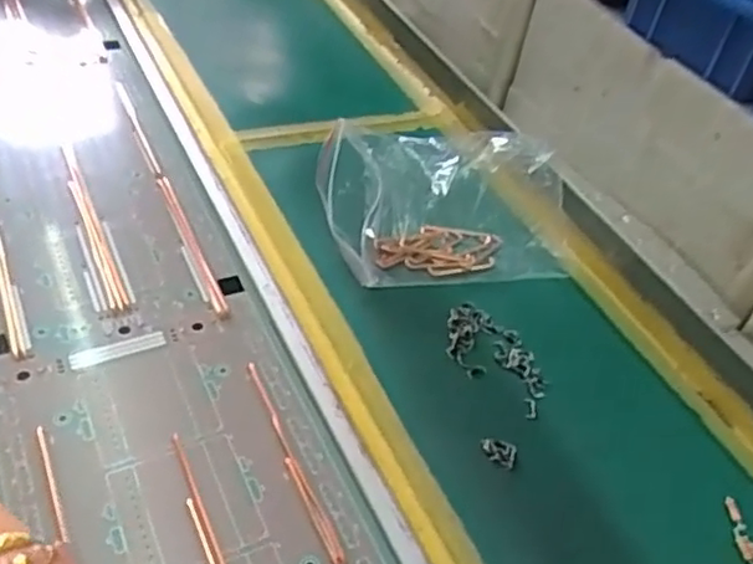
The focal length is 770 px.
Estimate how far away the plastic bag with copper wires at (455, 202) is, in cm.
46.1
